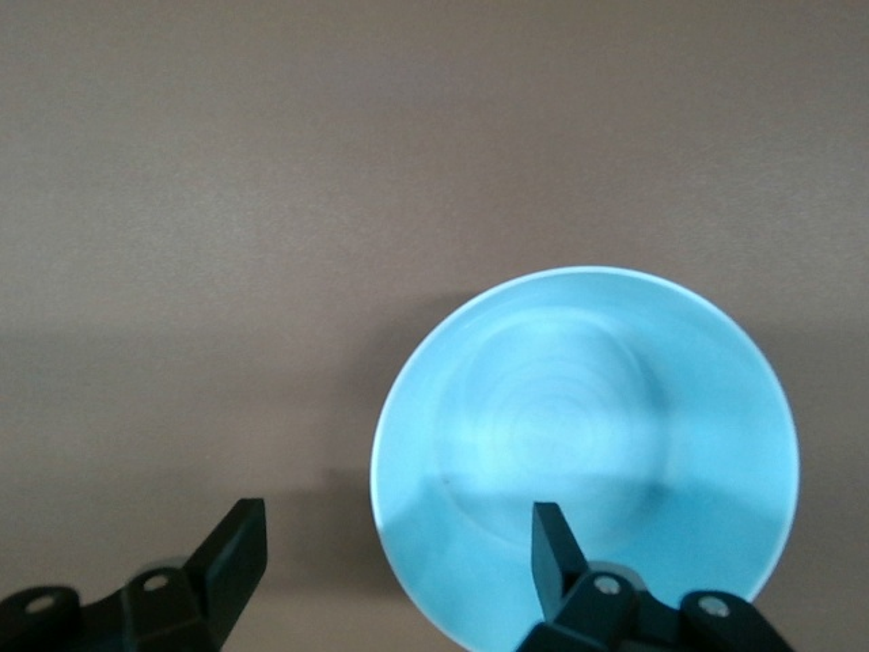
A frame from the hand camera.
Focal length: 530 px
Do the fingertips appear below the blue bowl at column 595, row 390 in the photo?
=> yes
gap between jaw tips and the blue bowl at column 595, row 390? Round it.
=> 0.08 m
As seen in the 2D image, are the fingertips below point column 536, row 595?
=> no
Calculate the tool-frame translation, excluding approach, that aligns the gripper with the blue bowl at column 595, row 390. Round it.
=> 0.07 m right, 0.03 m up
